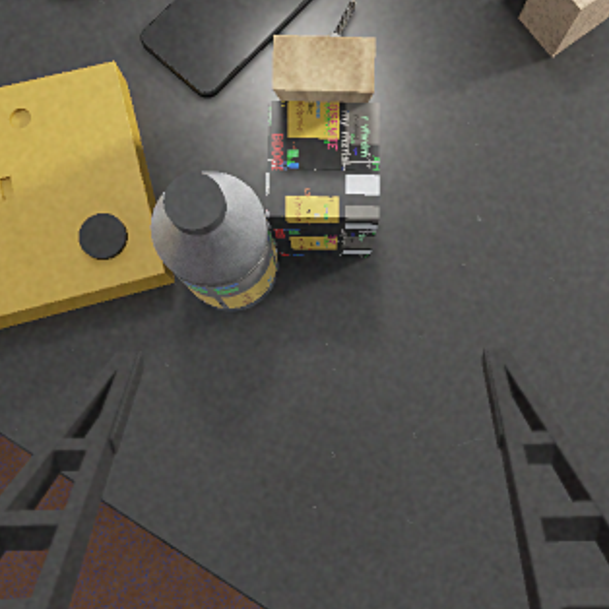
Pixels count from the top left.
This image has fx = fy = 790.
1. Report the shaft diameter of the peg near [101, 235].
3.0 cm
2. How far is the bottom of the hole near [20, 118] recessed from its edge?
0.4 cm
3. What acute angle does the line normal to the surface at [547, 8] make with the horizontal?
0°
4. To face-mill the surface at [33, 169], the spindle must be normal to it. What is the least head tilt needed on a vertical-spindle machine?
0°
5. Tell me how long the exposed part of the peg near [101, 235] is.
0.6 cm
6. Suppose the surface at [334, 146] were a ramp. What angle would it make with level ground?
0°
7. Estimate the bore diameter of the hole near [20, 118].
1.5 cm
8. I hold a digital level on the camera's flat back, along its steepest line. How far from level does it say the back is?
9°
